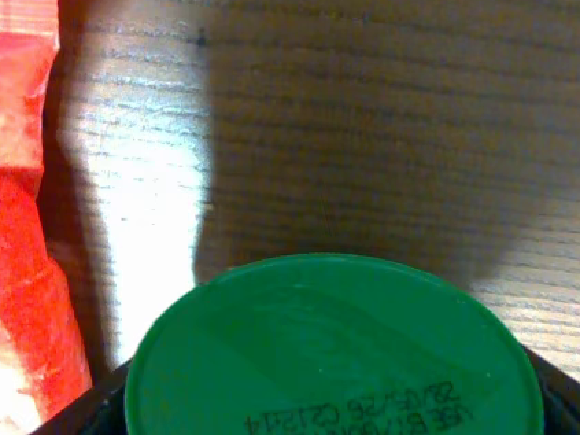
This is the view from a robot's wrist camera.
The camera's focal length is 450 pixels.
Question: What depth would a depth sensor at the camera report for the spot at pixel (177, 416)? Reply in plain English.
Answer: 63 mm or so.

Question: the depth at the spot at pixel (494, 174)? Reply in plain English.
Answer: About 96 mm from the camera.

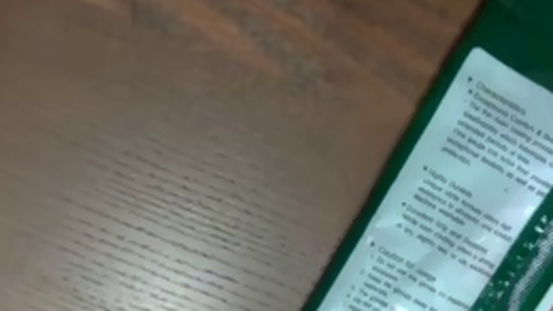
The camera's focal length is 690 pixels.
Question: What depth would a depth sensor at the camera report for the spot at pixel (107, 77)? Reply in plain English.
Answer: 260 mm or so.

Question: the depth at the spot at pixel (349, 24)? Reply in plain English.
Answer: About 252 mm from the camera.

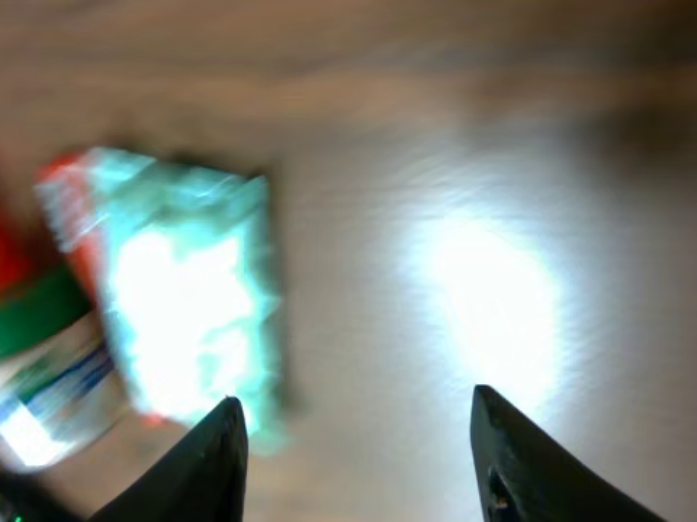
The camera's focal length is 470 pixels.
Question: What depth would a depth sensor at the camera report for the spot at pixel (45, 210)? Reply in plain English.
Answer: 239 mm or so.

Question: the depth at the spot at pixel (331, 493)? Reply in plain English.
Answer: About 238 mm from the camera.

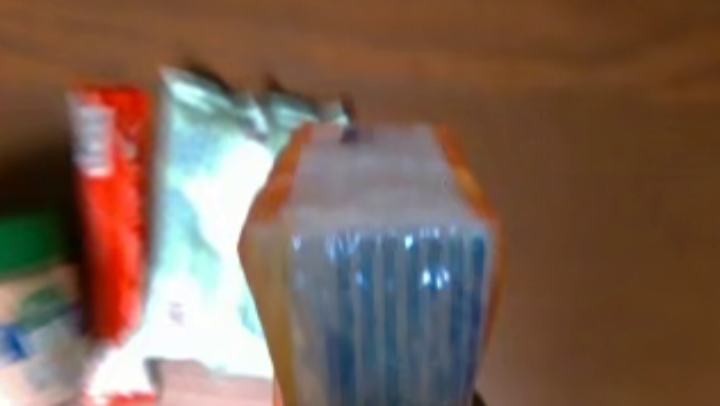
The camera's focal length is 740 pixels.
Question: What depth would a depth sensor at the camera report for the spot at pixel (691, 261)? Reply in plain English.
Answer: 349 mm or so.

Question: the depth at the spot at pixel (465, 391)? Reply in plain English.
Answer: About 74 mm from the camera.

